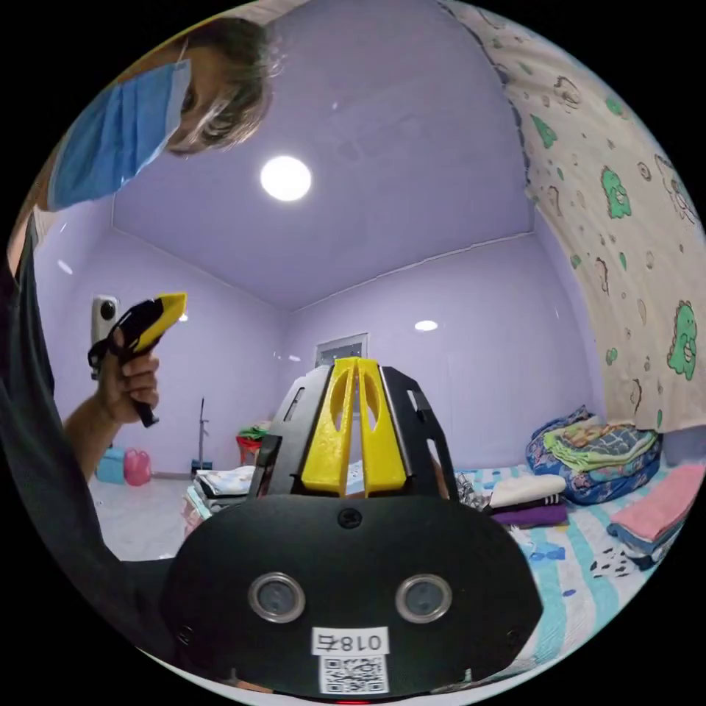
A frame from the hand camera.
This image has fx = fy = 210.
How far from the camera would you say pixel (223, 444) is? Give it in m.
Approximately 2.219 m.
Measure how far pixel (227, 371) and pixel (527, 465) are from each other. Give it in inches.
Best guess: 132.4 in.
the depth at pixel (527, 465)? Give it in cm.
Looks like 112.6 cm.
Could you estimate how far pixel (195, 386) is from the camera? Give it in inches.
About 81.4 in.
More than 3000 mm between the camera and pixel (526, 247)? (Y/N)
N
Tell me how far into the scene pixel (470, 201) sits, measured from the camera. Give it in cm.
About 144.6 cm.
